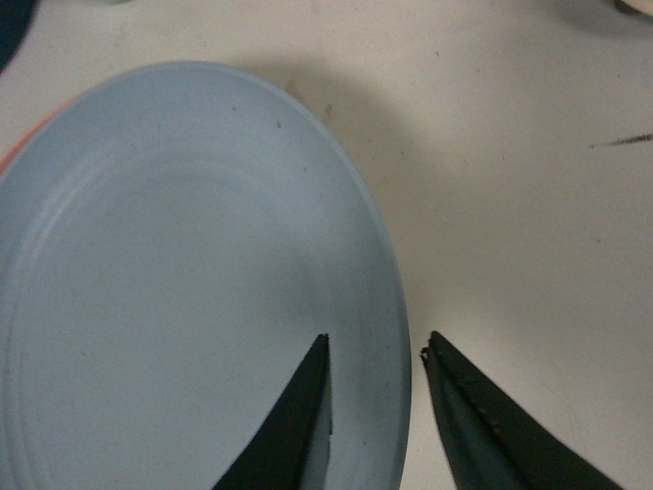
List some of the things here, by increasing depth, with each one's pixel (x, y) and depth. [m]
1. dark blue object: [490, 442], 0.071 m
2. light blue plate: [176, 242], 0.174 m

